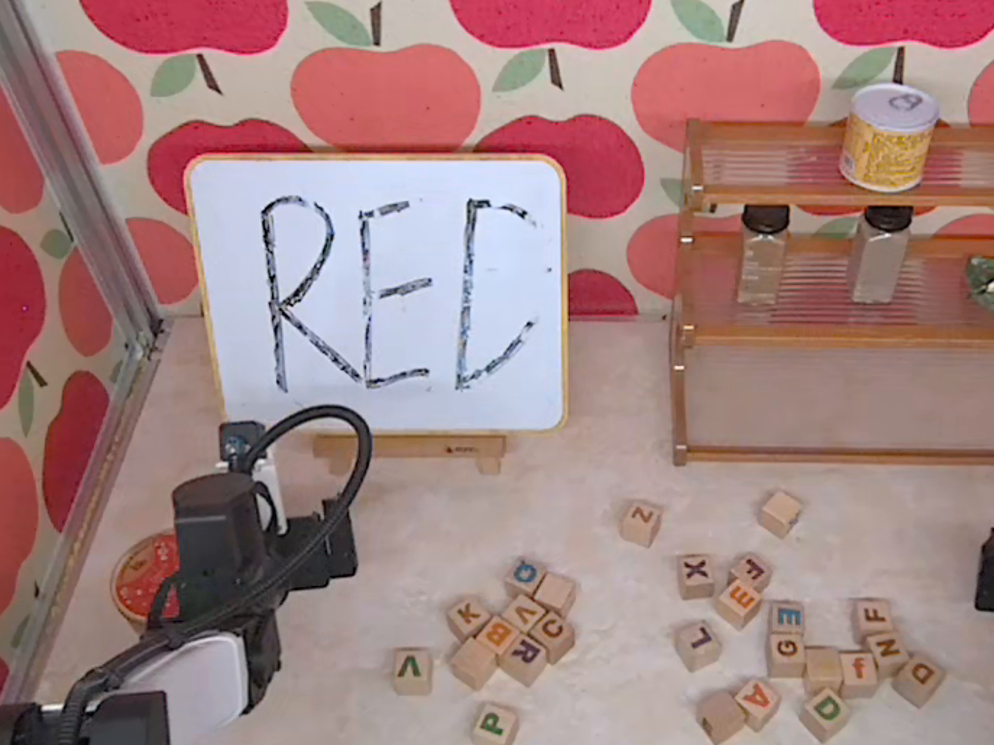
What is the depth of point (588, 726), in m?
0.919
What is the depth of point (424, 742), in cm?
91.4
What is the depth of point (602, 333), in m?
1.241
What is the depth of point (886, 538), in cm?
104.7
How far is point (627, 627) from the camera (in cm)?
98.0
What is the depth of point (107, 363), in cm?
122.0
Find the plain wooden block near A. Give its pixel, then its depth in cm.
(719, 716), 90.9 cm
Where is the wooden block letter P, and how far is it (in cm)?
(492, 728), 88.9 cm
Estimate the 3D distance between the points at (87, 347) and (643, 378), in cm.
61.0
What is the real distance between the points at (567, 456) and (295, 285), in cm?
32.0
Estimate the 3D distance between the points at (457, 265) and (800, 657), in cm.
47.4
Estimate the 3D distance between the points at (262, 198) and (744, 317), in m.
0.470
